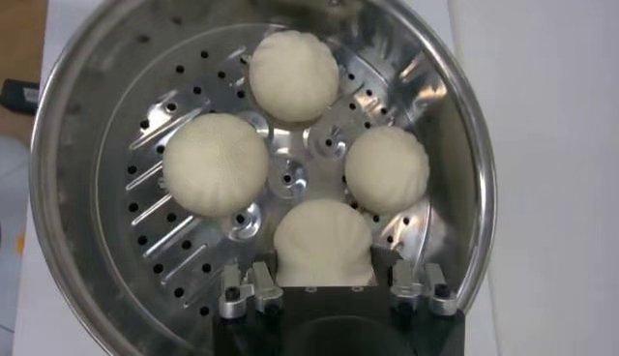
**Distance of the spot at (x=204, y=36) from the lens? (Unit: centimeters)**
26.7 cm

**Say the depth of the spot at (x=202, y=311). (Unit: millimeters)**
233 mm

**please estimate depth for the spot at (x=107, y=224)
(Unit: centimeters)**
21.6 cm

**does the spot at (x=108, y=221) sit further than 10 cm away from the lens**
yes

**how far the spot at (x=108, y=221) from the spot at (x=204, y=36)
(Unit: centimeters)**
16.5 cm

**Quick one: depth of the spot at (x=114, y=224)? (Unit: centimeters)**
21.9 cm

